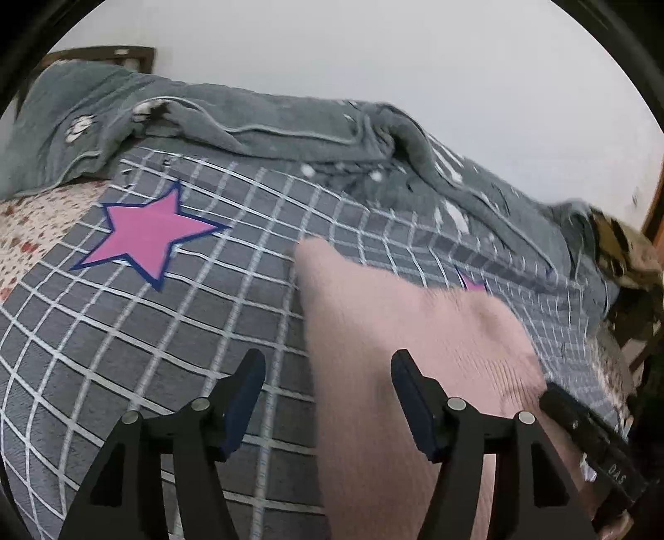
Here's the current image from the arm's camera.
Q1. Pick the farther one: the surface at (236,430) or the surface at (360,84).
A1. The surface at (360,84) lies farther out.

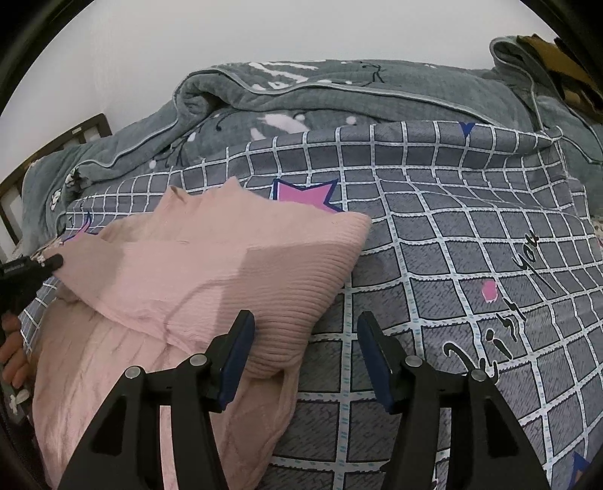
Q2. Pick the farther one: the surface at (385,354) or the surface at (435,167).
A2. The surface at (435,167) lies farther out.

